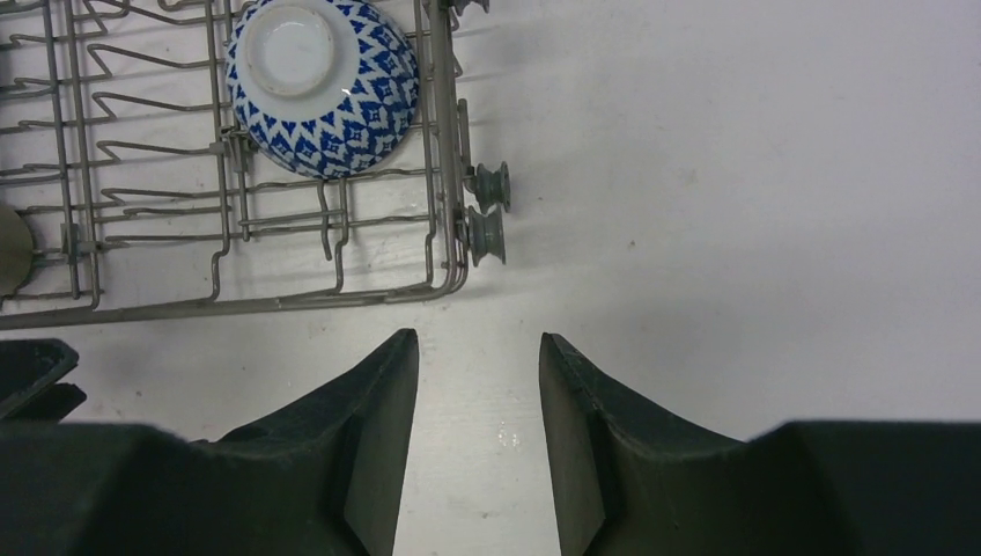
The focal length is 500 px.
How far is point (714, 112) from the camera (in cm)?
30.5
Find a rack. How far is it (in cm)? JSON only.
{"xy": [93, 213], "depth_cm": 34.5}
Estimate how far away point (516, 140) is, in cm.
31.7
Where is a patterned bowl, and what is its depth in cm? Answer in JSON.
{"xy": [322, 74], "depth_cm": 25.9}
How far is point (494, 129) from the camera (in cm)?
31.8
